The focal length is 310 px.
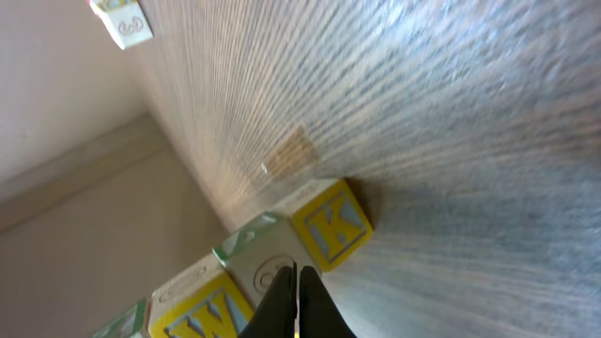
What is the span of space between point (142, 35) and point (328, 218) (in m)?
0.254

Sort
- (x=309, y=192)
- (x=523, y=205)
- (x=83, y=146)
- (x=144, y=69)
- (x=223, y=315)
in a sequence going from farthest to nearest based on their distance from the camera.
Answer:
1. (x=83, y=146)
2. (x=144, y=69)
3. (x=309, y=192)
4. (x=223, y=315)
5. (x=523, y=205)

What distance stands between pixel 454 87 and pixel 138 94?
0.841 metres

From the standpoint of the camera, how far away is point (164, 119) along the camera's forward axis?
615mm

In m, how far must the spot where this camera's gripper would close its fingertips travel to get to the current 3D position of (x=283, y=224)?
0.025

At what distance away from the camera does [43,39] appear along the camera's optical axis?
1.585 ft

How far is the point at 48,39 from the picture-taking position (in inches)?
19.19

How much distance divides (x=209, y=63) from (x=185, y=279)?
13.6 cm

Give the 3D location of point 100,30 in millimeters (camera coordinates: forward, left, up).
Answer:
(532, 349, 243)

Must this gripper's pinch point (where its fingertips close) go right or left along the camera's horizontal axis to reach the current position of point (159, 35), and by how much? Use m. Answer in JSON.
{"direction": "left", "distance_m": 0.122}

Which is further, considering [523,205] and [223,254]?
[223,254]

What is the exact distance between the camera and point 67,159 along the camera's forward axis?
2.552 ft

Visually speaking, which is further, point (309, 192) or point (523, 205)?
point (309, 192)

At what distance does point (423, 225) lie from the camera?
0.342 feet

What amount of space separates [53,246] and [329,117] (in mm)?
879

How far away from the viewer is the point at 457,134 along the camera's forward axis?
7.4cm

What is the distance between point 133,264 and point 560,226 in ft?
2.871

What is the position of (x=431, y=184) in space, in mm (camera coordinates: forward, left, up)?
(90, -40, -5)

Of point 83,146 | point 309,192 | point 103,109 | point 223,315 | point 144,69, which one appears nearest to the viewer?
point 223,315

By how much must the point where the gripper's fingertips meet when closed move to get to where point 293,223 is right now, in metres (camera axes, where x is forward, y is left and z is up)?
(0.022, 0.001, 0.014)

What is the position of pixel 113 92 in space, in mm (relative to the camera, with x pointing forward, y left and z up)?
(699, 426, 175)

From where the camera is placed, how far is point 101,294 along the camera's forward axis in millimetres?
731

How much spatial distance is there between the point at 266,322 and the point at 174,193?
83.9 centimetres

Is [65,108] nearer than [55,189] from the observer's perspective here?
Yes

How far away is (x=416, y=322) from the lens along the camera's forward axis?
6.00 inches

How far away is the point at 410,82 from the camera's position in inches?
3.00

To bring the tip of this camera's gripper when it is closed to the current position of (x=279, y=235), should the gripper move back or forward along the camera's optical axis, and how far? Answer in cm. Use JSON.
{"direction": "forward", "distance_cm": 2.0}
